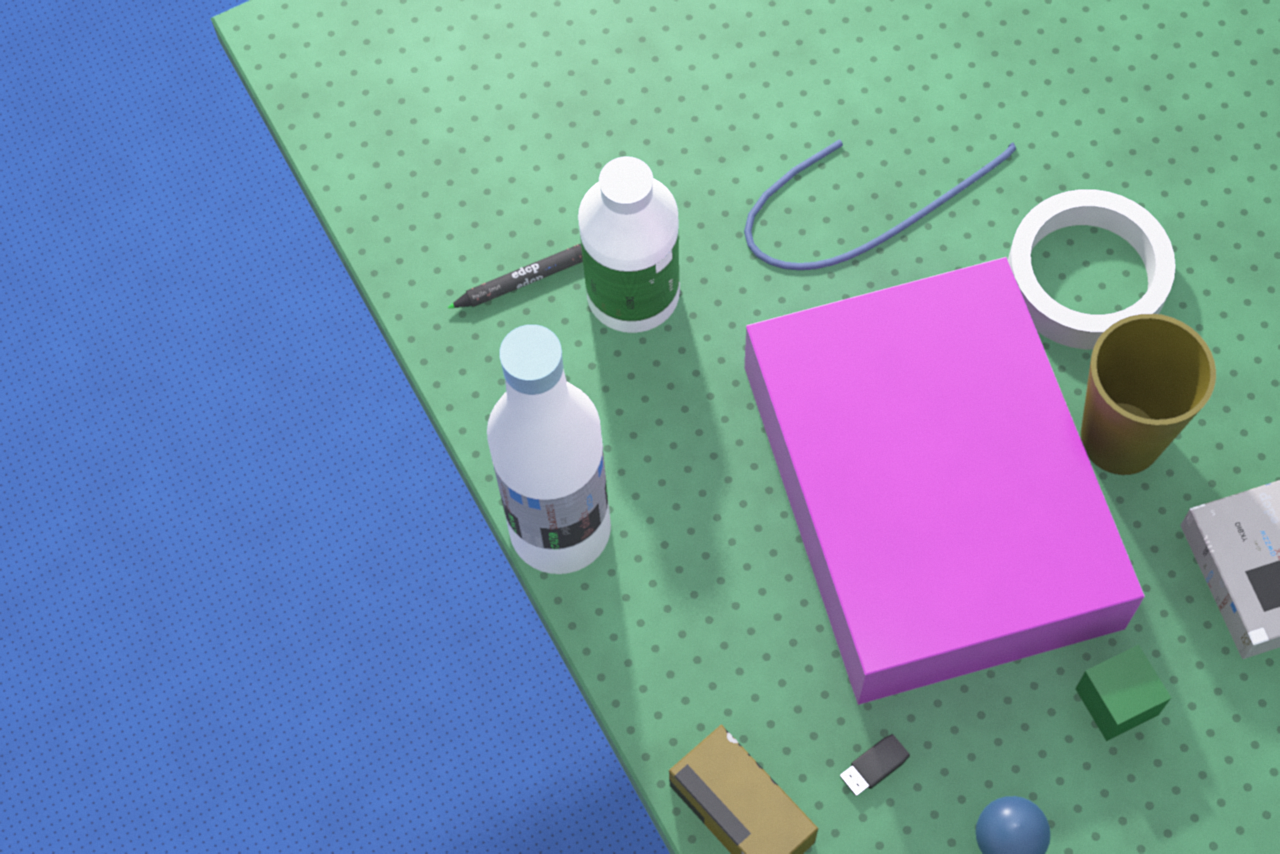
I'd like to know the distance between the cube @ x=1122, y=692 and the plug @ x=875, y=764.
5.5 in
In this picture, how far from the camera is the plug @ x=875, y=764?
44.6 in
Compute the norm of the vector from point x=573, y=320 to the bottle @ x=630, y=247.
4.2 in
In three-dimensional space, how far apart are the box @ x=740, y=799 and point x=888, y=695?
4.5 in
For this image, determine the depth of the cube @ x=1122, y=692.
44.1 in
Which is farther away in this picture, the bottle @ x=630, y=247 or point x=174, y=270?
Point x=174, y=270
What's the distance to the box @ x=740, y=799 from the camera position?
43.3 in
